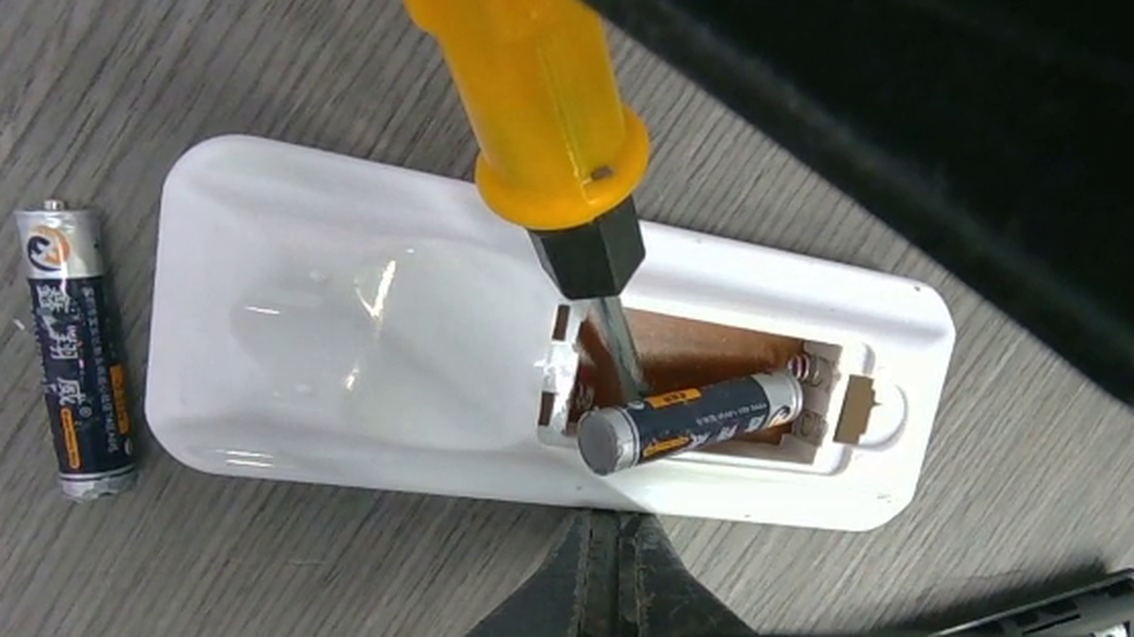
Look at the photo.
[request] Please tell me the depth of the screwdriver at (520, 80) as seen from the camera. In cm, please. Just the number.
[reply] 7.0
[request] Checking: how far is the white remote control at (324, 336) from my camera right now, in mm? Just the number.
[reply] 120
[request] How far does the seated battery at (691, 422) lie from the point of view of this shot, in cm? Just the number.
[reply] 12.5
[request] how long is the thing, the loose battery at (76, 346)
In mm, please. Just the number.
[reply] 42
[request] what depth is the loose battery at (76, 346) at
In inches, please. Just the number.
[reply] 4.4
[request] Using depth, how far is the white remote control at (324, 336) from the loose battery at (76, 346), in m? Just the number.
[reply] 0.034
